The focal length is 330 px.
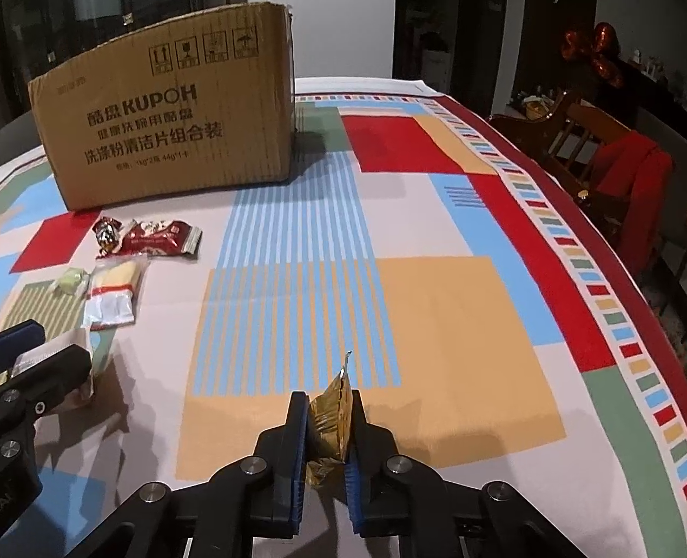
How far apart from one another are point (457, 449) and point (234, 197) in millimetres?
235

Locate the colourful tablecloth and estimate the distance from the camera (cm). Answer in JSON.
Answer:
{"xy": [455, 317], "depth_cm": 17.2}

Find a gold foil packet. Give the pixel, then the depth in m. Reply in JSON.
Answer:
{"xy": [333, 414], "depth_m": 0.093}

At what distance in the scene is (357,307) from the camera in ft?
0.577

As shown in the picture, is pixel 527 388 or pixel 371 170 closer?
pixel 527 388

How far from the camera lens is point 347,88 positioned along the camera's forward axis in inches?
21.46

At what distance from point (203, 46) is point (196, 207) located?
0.423ft

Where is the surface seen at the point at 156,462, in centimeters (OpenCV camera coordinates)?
(-8.0, 7.8, 11.1)

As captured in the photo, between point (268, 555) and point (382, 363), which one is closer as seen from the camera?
point (268, 555)

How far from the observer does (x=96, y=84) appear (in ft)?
0.561

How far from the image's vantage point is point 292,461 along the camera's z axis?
0.071 meters

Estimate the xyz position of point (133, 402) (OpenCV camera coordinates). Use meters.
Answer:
(-0.101, 0.058, 0.130)

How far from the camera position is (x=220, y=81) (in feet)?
0.636

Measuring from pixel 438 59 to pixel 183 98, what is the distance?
3.486 m

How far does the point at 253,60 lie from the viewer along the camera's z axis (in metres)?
0.187

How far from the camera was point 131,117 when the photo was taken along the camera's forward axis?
7.81 inches

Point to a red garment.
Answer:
(633, 182)

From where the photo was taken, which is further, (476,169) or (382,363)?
(476,169)

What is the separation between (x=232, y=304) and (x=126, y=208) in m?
0.174

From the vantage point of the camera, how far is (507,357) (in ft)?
0.507
